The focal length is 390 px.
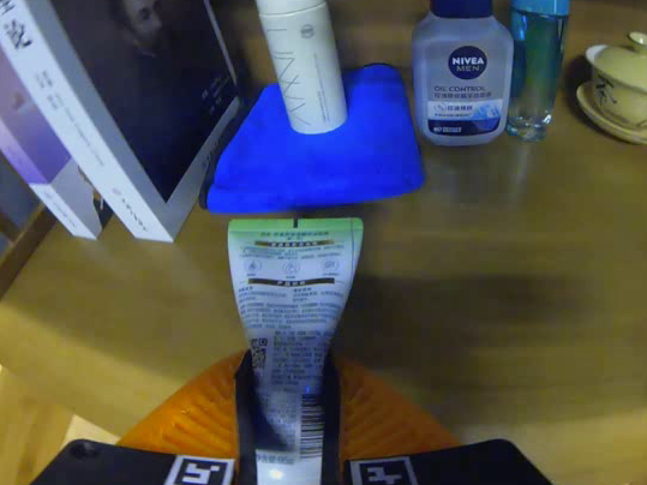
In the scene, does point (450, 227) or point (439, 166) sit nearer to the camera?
point (450, 227)

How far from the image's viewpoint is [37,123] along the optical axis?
0.185 metres

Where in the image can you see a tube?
(293, 316)

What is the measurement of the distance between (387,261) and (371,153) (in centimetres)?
7.5

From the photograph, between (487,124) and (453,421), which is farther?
(487,124)

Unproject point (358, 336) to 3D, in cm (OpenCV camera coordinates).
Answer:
(1.7, 5.2, 18.3)

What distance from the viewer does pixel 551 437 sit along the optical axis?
130 millimetres

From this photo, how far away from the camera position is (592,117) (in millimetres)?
228

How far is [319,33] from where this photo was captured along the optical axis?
0.669ft

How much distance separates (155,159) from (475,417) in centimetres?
23.1

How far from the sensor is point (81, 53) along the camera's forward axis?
142mm

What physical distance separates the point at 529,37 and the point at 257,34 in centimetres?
22.6

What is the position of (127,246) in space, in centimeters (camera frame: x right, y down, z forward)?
(-13.3, 0.6, 24.6)

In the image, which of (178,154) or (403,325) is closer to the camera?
(403,325)

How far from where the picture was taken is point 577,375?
145mm

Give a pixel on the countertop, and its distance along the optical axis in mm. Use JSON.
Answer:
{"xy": [551, 316], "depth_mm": 167}

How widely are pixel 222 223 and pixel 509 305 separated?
177mm

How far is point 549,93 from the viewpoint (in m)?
0.205

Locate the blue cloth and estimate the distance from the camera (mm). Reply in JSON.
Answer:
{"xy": [317, 154], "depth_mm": 236}

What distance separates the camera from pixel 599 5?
19.8 centimetres
